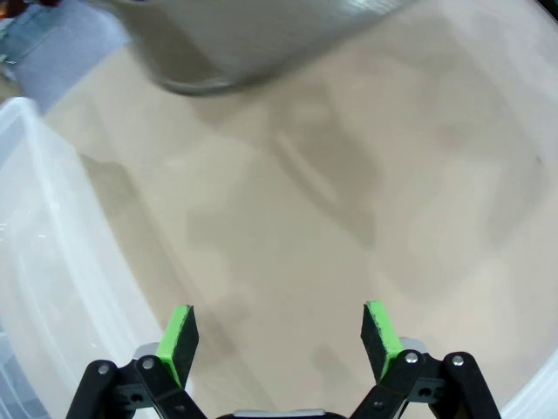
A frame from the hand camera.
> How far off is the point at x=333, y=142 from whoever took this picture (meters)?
0.266 meters
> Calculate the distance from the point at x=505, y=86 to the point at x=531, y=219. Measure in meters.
0.145 meters
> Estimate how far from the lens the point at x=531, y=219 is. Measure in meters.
0.242 meters
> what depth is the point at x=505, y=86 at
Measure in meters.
0.260 meters
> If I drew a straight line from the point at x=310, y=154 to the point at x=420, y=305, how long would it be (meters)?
0.161 meters
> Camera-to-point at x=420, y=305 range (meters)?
0.243 meters
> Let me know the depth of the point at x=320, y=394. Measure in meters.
0.240 meters
